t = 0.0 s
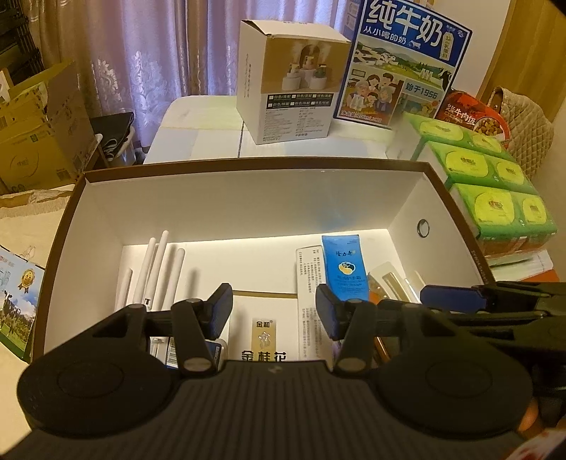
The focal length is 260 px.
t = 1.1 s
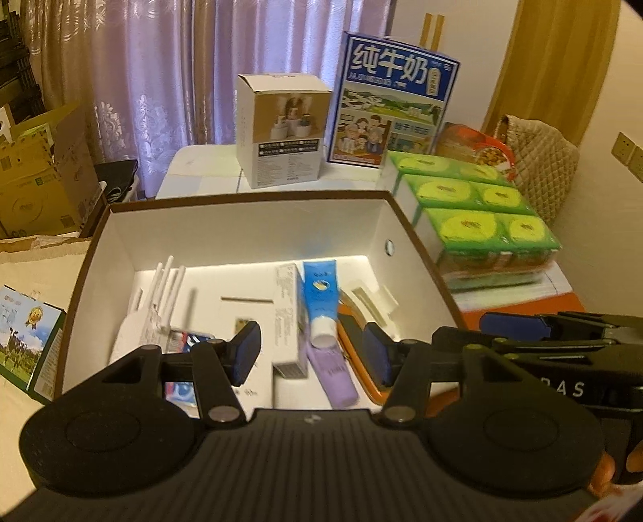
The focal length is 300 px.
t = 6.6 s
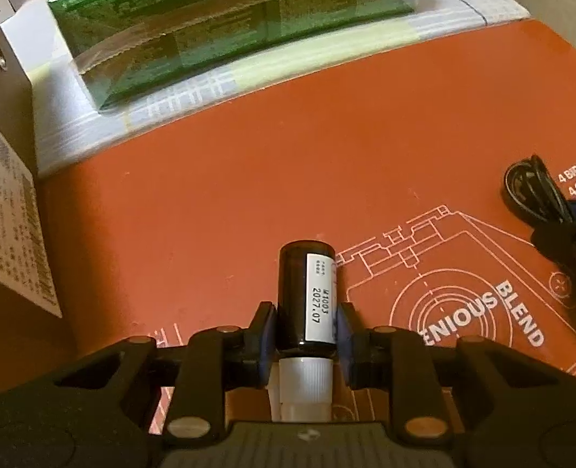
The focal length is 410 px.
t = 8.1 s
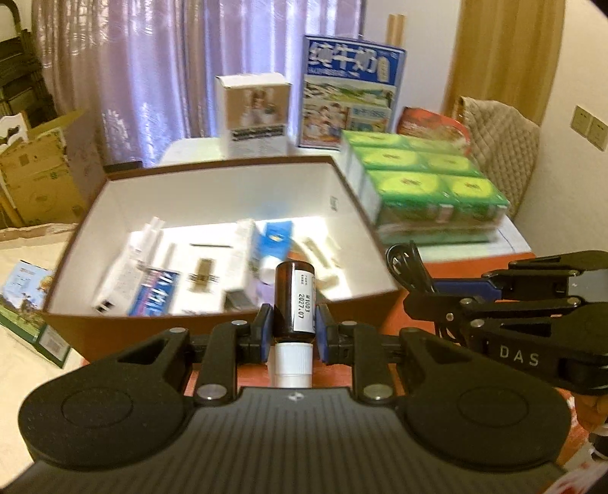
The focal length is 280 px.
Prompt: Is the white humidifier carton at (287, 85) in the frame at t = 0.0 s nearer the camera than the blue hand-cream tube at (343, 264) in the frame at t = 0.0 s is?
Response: nope

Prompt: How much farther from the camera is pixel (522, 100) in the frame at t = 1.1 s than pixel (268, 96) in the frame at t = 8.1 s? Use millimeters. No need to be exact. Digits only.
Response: 95

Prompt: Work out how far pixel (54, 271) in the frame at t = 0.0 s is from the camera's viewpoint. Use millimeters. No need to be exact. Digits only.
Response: 137

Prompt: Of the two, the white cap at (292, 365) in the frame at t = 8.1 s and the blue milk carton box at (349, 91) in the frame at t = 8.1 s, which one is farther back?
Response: blue milk carton box

